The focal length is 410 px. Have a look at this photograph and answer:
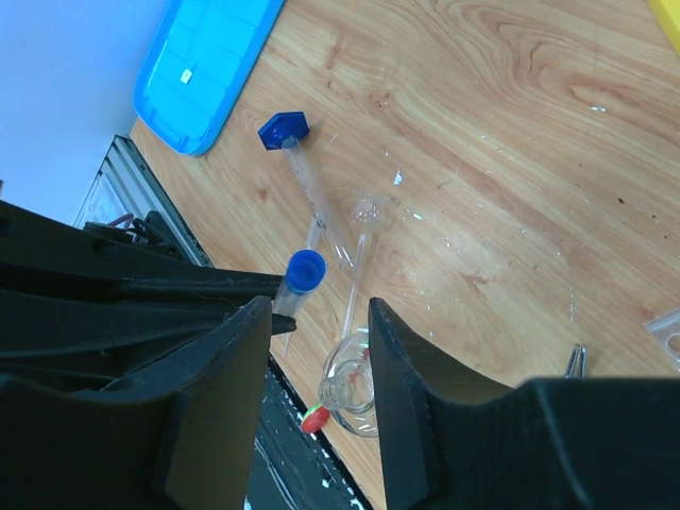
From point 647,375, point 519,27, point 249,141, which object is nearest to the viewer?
point 647,375

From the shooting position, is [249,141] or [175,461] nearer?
[175,461]

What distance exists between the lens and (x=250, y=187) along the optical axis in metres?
0.495

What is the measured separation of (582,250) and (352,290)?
0.193 m

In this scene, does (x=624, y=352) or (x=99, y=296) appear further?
(x=624, y=352)

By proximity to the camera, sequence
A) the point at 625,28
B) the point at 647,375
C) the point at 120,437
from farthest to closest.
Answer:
1. the point at 625,28
2. the point at 647,375
3. the point at 120,437

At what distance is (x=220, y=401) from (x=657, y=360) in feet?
0.926

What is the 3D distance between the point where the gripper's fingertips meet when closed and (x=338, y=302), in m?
0.252

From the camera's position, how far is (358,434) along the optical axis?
36.5cm

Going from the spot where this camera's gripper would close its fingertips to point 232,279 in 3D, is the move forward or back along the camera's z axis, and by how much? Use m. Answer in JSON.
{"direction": "forward", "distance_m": 0.028}

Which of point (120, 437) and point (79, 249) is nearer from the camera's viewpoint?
point (120, 437)

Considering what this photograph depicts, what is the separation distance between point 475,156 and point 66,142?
0.665 meters

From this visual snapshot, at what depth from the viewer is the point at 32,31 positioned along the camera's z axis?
56.5 cm

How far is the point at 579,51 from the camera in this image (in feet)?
0.987

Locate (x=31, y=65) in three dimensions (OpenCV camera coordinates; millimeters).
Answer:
(-439, -268, 587)

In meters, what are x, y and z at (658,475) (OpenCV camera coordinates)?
(0.023, 0.016, 0.029)

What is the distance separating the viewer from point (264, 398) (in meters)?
0.441

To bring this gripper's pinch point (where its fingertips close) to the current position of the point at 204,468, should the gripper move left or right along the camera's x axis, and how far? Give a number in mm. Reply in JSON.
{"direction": "left", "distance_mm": 18}

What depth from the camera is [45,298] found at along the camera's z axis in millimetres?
140

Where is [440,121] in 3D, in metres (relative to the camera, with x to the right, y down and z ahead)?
(0.090, -0.114, 0.360)

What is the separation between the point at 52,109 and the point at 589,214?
737 mm

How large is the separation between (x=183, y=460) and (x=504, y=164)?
31.9 cm

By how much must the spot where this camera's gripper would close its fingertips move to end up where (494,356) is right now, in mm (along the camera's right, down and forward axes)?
(125, 59, 161)

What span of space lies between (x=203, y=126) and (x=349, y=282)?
31.9cm

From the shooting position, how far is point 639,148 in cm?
27.2

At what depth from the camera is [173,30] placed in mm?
633

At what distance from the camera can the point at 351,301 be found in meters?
0.391
